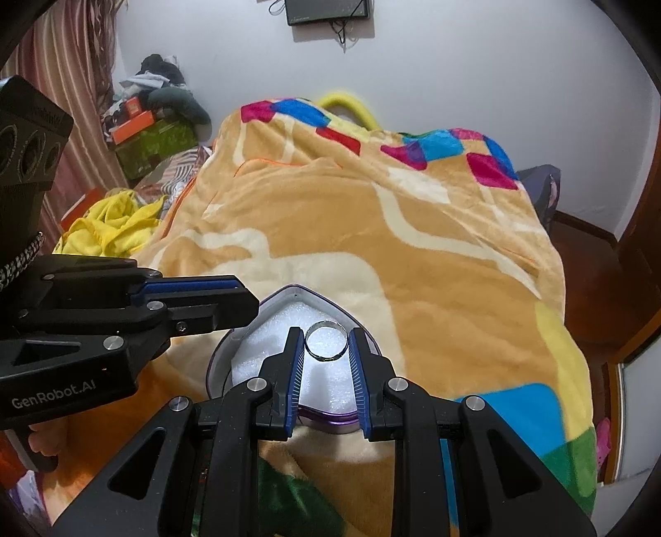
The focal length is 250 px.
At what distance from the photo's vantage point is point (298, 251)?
22.8 centimetres

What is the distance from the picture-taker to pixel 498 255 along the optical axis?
0.750ft

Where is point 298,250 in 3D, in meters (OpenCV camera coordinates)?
(-0.022, -0.020, 0.228)

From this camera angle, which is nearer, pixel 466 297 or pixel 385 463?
pixel 385 463

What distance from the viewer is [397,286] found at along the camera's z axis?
20.0 centimetres

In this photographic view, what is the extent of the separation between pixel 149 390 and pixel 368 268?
0.204 meters

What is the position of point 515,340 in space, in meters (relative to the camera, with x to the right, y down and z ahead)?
(0.145, 0.050, 0.146)

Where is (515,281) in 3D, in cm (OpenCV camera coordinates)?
(18.1, 0.8, 19.0)

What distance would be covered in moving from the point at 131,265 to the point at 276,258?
0.438 ft

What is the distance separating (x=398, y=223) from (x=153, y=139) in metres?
1.627

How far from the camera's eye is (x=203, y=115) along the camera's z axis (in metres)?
1.329

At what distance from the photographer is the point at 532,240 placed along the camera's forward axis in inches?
12.90

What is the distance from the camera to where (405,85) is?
0.958 metres

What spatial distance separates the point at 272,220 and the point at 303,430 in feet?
0.631

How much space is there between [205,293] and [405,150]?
2.024 ft

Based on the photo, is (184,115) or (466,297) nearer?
(466,297)

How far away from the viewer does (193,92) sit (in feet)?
4.056

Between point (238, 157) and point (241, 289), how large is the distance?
47.5cm

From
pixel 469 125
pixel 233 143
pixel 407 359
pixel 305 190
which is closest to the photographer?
pixel 407 359

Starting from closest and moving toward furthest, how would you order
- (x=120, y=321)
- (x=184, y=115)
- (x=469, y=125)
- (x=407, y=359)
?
(x=120, y=321), (x=407, y=359), (x=469, y=125), (x=184, y=115)

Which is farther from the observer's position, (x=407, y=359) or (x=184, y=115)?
(x=184, y=115)

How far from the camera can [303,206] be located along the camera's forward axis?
0.252 meters

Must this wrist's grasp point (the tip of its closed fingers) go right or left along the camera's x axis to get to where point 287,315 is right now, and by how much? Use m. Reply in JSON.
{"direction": "left", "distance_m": 0.025}

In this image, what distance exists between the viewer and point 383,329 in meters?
0.175

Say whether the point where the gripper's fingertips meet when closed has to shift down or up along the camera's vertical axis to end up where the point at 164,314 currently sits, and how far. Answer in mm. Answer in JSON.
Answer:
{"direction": "up", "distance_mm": 21}

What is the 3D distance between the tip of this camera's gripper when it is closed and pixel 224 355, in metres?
0.065

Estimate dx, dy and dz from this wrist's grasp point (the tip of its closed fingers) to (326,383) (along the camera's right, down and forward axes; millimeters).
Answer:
(1, 24, 1)
